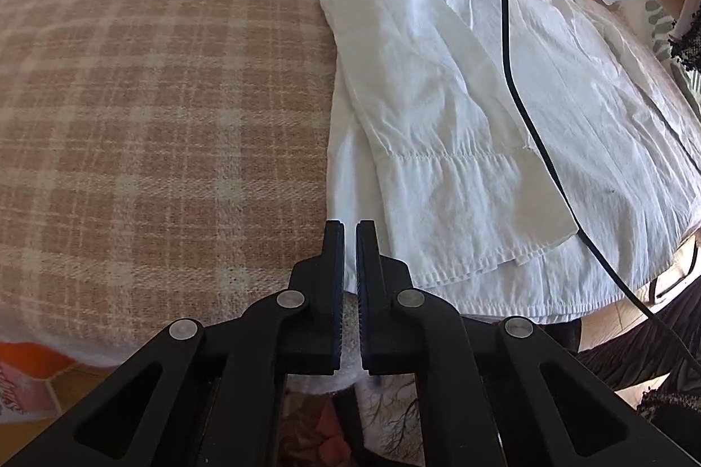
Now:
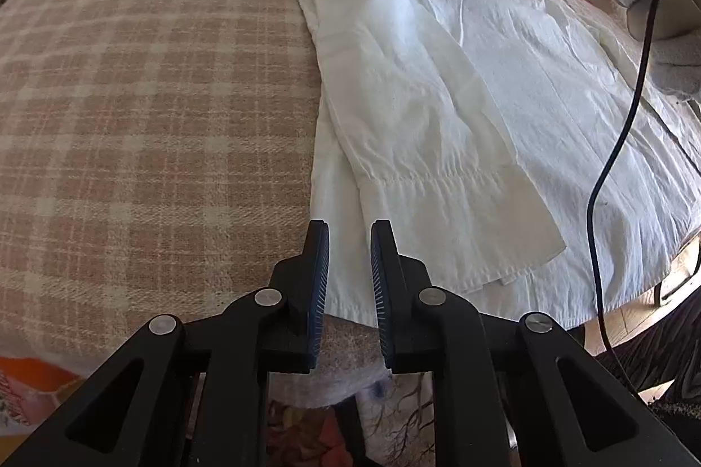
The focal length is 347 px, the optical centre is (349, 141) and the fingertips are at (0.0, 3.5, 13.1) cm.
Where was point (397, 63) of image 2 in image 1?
[412, 43]
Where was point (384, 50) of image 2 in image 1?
[400, 29]
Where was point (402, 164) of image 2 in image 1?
[419, 140]
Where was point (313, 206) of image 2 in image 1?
[329, 181]
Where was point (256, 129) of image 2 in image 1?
[270, 103]
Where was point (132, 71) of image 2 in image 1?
[141, 43]
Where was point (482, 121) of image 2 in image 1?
[494, 105]
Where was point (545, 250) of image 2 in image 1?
[557, 233]
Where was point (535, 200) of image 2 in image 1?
[546, 183]
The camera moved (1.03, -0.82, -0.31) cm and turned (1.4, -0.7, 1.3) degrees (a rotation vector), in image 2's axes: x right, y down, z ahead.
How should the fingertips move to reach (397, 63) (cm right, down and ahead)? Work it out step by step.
Match in image 1: (412, 43)
Lens distortion: small
Corrected for the turn = (412, 43) rotated by (-1.4, 0.7, -1.3) degrees = (414, 50)
Parallax in x = 414 - 397 = 17 px
Pixels from centre = 414 - 349 = 65 px
Depth = (focal length · move right - pixels from centre · move ahead) / parallax = (347 · 1.03 - 65 · (-0.31)) / 17 = (357.41 - (-20.15)) / 17 = 377.56 / 17 = 22.2 cm
Right of the camera ≈ 3.2 cm
Down from the camera ≈ -5.1 cm
From the fingertips = (right, down, depth) - fingertips = (3.2, -5.1, 22.2) - (0.0, 3.5, 13.1) = (3.2, -8.6, 9.1) cm
Between the fingers? no
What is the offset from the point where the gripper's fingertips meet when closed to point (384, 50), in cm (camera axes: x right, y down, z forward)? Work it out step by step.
Match in image 1: (400, 29)
Lens distortion: small
Corrected for the turn = (400, 29) rotated by (-1.4, 0.7, -1.3) degrees = (401, 37)
Parallax in x = 401 - 384 = 17 px
Pixels from centre = 401 - 349 = 52 px
Depth = (focal length · move right - pixels from centre · move ahead) / parallax = (347 · 1.03 - 52 · (-0.31)) / 17 = (357.41 - (-16.12)) / 17 = 373.53 / 17 = 22.0 cm
Right of the camera ≈ 2.3 cm
Down from the camera ≈ -5.9 cm
From the fingertips = (right, down, depth) - fingertips = (2.3, -5.9, 22.0) - (0.0, 3.5, 13.1) = (2.3, -9.4, 8.9) cm
Between the fingers? no
